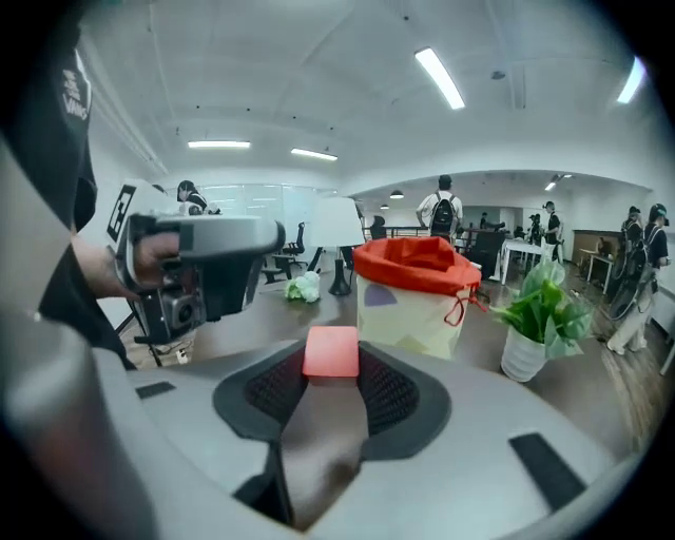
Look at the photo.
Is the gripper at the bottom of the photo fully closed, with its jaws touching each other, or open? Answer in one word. Open
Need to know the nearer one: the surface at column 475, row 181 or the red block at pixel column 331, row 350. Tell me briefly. The red block at pixel column 331, row 350, I think.
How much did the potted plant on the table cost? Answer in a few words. Can't tell from the photo.
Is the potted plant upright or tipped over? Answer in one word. Upright
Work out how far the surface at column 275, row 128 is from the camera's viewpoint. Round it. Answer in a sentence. I'd estimate 3.0 m.
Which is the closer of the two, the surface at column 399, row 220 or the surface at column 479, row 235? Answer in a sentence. The surface at column 479, row 235 is in front.
